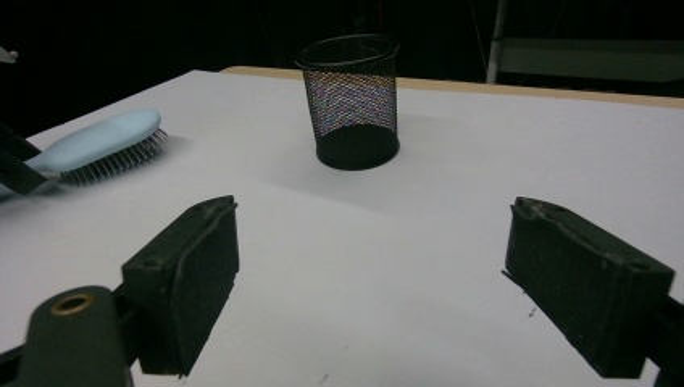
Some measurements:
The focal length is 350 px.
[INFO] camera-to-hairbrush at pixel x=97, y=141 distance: 348 mm
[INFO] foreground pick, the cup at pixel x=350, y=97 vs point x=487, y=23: The cup at pixel x=350, y=97
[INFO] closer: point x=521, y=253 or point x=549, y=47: Point x=521, y=253
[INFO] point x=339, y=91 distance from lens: 280 mm
